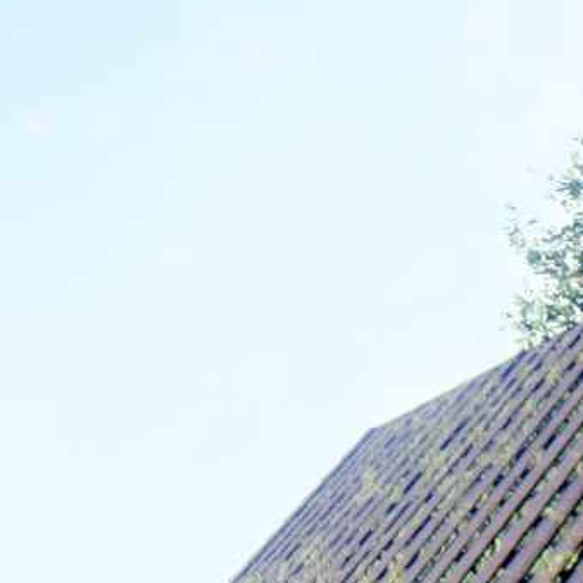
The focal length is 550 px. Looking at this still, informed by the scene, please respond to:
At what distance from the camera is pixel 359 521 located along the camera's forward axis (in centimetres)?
933

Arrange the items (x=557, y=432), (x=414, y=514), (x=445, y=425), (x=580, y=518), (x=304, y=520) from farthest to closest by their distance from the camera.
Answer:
(x=304, y=520)
(x=445, y=425)
(x=414, y=514)
(x=557, y=432)
(x=580, y=518)

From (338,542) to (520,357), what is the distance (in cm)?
410

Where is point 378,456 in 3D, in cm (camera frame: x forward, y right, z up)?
(1074, 151, -286)

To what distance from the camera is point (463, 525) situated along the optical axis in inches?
288

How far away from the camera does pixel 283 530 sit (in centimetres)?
1130

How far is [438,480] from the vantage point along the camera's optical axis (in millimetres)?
8535

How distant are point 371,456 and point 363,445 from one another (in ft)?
2.36

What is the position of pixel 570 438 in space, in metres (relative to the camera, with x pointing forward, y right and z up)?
(7.08, 3.20, -1.63)

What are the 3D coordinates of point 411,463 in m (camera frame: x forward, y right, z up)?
(9.58, 1.86, -2.64)

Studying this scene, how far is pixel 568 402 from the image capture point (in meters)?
7.66

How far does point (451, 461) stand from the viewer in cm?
870

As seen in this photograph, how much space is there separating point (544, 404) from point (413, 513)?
2327 millimetres

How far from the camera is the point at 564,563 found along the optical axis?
575 centimetres

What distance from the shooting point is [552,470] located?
22.6ft

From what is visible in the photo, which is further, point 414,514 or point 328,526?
point 328,526

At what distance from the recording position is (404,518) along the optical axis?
27.7 ft

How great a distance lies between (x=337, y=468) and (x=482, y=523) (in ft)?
16.2

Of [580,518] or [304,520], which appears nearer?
[580,518]

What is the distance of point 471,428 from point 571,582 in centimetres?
351

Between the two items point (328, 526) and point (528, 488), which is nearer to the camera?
point (528, 488)

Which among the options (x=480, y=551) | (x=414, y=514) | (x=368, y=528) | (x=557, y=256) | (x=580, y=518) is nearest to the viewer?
(x=580, y=518)

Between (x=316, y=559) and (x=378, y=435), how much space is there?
2.84m
